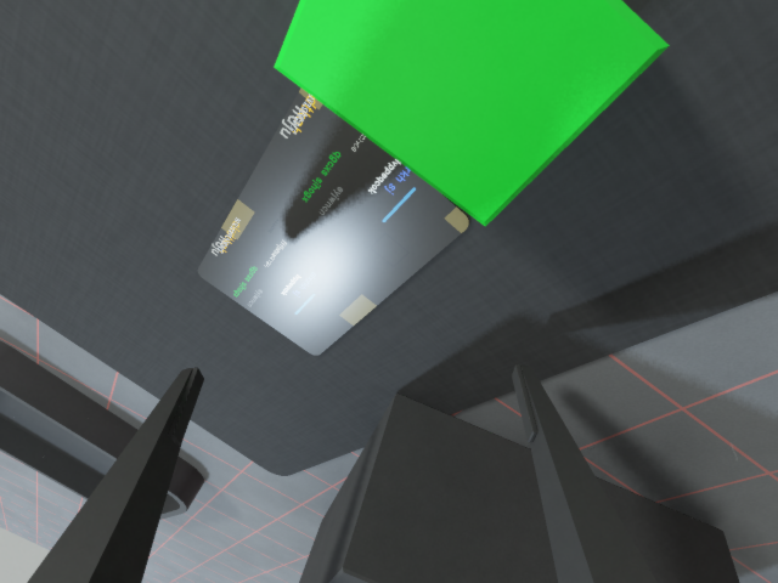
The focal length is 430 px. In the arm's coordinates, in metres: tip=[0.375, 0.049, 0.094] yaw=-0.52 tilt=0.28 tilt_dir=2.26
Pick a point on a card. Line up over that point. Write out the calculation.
Card: at (326, 228)
Where the gripper would land: (379, 317)
Error right in the picture ~ -0.015 m
Error up in the picture ~ 0.033 m
Picture right, in the arm's axes = (cos(yaw), sin(yaw)) = (cos(-0.52), sin(-0.52)) = (0.868, -0.497)
Picture up, in the arm's axes = (-sin(yaw), cos(yaw)) = (0.497, 0.868)
Move = error right * picture right + error up * picture up = -0.015 * (0.868, -0.497) + 0.033 * (0.497, 0.868) = (0.003, 0.036) m
New position = tip + move = (0.375, 0.049) + (0.003, 0.036) = (0.378, 0.085) m
Length of the move = sqrt(0.003**2 + 0.036**2) = 0.036 m
Lined up to begin with (within 0.02 m)? 0.036 >= 0.02, so no
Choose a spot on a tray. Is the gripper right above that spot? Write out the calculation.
Tray: at (80, 420)
Where the gripper would land: (379, 317)
Error right in the picture ~ -0.175 m
Error up in the picture ~ -0.109 m
Picture right, in the arm's axes = (cos(yaw), sin(yaw)) = (cos(-0.52), sin(-0.52)) = (0.868, -0.497)
Picture up, in the arm's axes = (-sin(yaw), cos(yaw)) = (0.497, 0.868)
Move = error right * picture right + error up * picture up = -0.175 * (0.868, -0.497) + (-0.109) * (0.497, 0.868) = (-0.206, -0.008) m
New position = tip + move = (0.375, 0.049) + (-0.206, -0.008) = (0.169, 0.041) m
Length of the move = sqrt((-0.206)**2 + (-0.008)**2) = 0.206 m
Lined up (within 0.02 m)? 0.206 >= 0.02, so no
